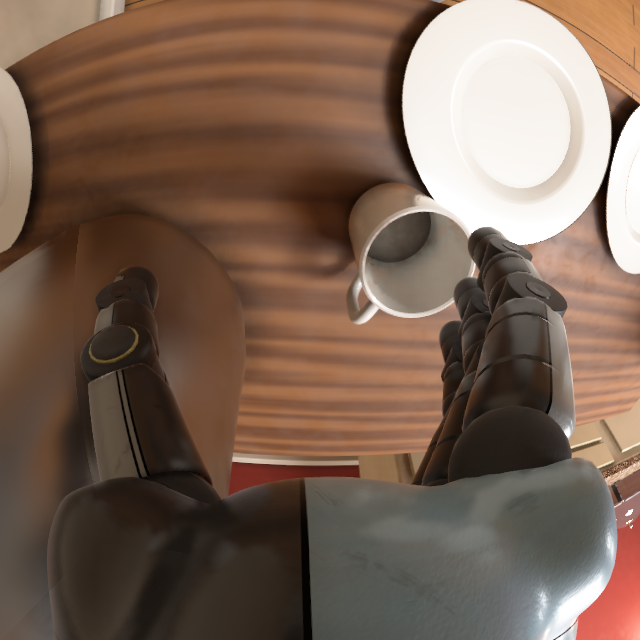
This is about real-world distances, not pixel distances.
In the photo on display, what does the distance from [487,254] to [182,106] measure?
0.272 metres

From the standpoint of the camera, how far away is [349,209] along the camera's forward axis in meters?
0.284

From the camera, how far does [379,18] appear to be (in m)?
0.176

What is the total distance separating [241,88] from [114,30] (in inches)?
6.15

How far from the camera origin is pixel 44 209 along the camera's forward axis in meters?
0.255

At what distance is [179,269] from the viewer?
0.757 ft

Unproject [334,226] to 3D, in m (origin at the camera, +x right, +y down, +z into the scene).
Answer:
(0.014, -0.090, 0.293)

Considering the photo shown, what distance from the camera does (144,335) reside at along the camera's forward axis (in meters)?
0.097

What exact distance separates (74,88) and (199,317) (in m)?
0.282

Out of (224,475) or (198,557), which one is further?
(224,475)

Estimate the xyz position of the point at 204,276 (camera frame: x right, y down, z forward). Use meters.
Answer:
(-0.099, -0.037, 0.256)

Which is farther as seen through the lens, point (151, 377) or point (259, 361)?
point (259, 361)

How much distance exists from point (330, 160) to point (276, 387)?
29.5 cm

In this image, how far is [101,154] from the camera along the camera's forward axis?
23.2 centimetres

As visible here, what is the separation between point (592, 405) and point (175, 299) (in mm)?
823

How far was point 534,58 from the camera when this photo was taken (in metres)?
0.174

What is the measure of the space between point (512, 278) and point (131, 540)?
0.115 metres

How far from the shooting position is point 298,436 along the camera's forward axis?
0.493 meters

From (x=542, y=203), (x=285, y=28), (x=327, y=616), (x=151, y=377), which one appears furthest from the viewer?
(x=542, y=203)

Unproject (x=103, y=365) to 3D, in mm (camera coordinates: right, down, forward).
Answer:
(-70, 15, 84)

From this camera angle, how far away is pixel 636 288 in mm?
334

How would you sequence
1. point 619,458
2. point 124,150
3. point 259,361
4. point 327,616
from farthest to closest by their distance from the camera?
1. point 619,458
2. point 259,361
3. point 124,150
4. point 327,616

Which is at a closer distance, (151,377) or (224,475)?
(151,377)
